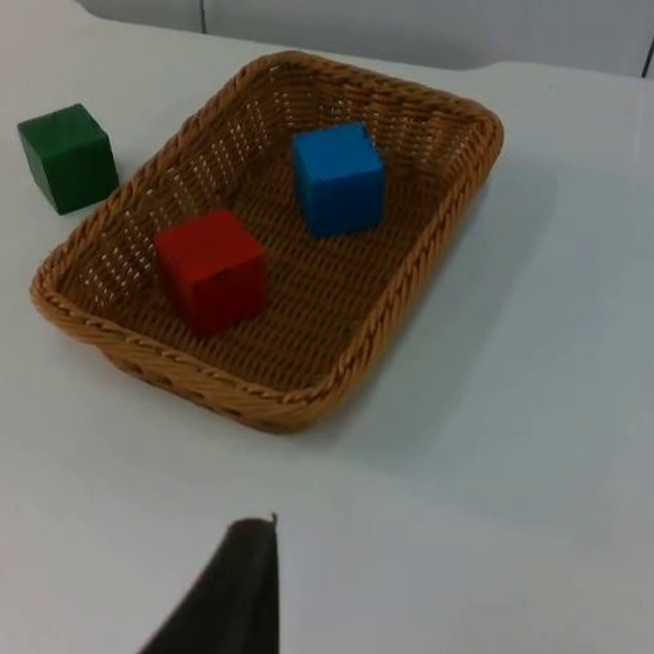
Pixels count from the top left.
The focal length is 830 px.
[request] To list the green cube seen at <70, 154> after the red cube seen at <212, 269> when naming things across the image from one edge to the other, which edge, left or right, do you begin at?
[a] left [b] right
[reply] [b] right
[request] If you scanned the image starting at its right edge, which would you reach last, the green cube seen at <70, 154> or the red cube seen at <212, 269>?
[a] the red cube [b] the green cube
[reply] [b] the green cube
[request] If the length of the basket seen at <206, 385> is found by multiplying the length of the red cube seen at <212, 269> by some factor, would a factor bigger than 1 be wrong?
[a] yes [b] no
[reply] [b] no
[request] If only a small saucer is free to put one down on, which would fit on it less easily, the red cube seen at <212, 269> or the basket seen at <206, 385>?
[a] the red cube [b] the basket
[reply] [b] the basket
